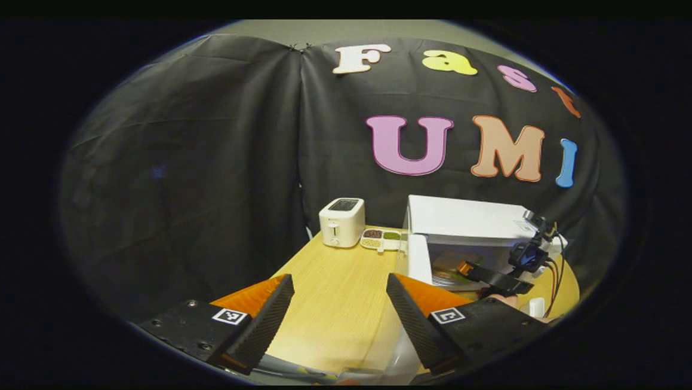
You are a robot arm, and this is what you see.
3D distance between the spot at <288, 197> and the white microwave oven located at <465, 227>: 69cm
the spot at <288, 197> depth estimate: 81cm
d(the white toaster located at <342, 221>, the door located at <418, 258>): 38cm
